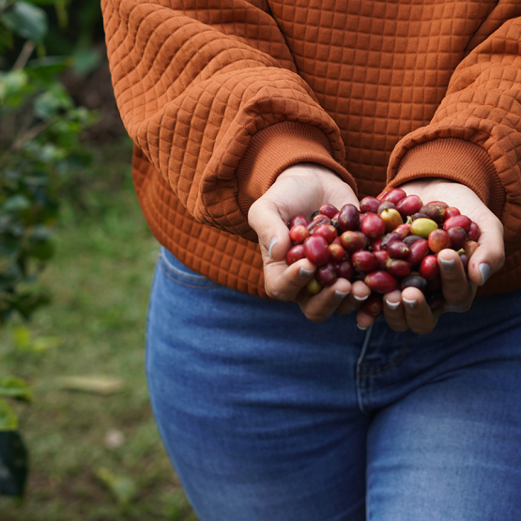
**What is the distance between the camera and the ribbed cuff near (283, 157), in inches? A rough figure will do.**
About 34 inches.

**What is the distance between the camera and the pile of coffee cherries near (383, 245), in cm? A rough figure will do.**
I'd estimate 86 centimetres.

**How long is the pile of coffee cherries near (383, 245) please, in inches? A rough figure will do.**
About 6 inches.

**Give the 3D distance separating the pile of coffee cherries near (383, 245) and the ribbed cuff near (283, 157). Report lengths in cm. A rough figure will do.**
Around 11 centimetres.

